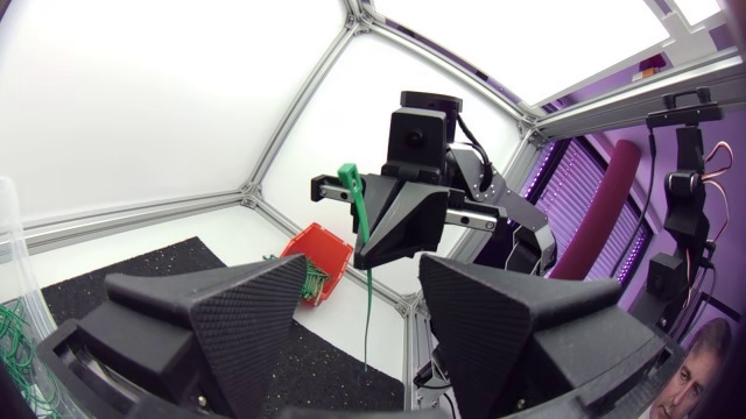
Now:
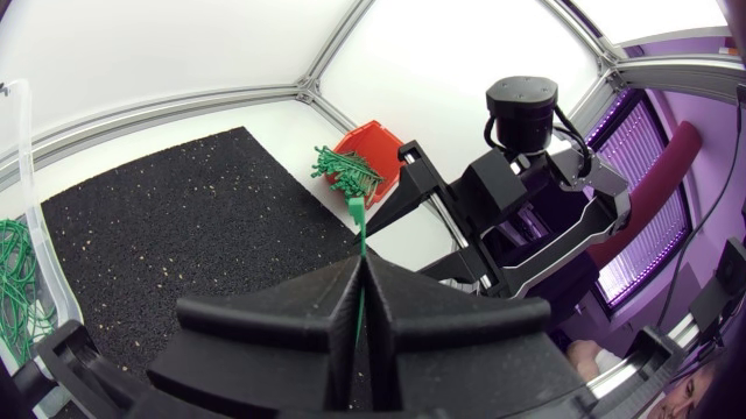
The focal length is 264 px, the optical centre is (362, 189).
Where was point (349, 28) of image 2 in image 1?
[285, 133]
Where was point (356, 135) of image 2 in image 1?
[299, 239]
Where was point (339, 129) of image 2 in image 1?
[284, 232]
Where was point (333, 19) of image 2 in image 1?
[271, 125]
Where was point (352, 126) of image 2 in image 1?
[295, 228]
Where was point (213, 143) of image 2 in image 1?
[172, 254]
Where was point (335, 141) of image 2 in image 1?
[281, 245]
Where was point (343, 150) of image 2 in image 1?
[289, 254]
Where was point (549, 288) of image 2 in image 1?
hidden
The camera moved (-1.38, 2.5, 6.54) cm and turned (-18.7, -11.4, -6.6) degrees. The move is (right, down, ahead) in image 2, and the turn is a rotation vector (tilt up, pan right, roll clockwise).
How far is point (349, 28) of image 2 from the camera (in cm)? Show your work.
In image 1: (285, 133)
Lens distortion: too large to triangulate
Depth ~ 71.9 cm
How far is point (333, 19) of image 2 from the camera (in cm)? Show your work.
In image 1: (271, 125)
Lens distortion: too large to triangulate
Depth ~ 68.1 cm
